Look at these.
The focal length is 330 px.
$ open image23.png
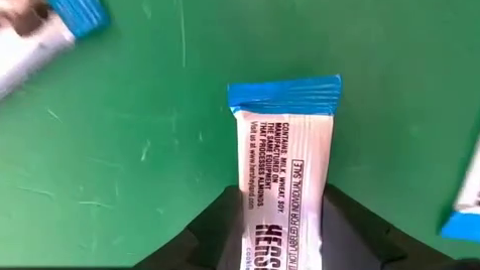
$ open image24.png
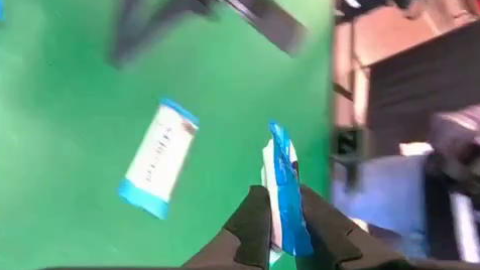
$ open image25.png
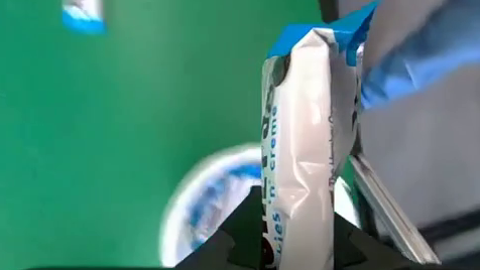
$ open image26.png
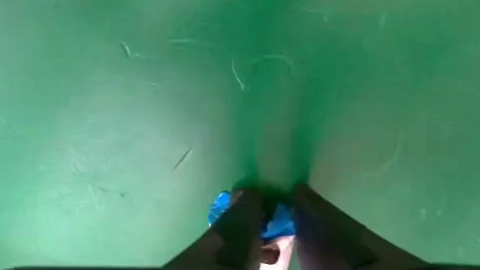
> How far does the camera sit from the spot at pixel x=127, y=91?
8.4 cm
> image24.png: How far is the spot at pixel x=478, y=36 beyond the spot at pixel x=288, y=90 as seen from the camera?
140.0 cm
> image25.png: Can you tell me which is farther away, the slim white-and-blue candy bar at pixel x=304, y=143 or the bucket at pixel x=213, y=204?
the bucket
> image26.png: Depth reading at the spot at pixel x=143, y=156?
9.5 cm
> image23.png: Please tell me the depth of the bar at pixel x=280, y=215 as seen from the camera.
9.7 cm
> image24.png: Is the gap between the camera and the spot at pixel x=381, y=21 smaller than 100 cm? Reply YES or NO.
NO
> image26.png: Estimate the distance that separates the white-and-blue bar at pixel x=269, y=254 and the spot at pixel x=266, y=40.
6.4 cm
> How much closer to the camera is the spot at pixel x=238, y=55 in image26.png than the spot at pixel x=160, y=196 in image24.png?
18.3 cm
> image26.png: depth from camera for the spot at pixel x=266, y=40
7.5 cm
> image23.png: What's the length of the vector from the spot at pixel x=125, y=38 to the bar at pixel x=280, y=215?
7.6 cm
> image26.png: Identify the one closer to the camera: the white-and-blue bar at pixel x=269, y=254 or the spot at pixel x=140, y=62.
the spot at pixel x=140, y=62
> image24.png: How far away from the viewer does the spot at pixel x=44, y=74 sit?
22.3 cm
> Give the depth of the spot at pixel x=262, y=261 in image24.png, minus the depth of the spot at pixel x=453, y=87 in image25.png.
-128.3 cm
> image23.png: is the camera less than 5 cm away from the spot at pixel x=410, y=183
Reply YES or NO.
NO
